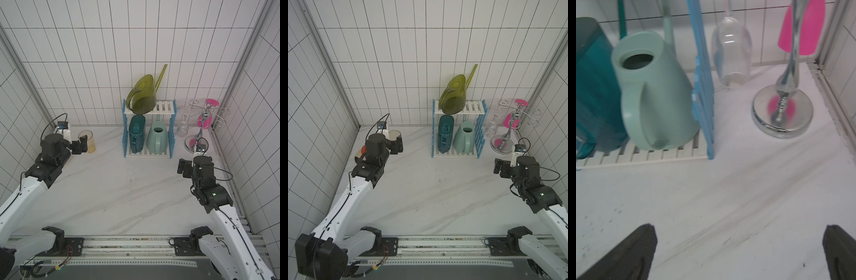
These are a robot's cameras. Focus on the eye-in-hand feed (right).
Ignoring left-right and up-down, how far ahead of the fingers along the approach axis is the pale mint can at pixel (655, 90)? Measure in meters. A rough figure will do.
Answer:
~0.20 m
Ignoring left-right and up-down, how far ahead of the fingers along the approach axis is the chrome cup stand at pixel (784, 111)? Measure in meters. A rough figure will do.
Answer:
~0.32 m
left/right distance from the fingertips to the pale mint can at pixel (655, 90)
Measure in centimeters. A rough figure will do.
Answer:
13 cm to the left
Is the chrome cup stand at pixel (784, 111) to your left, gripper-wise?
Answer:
no
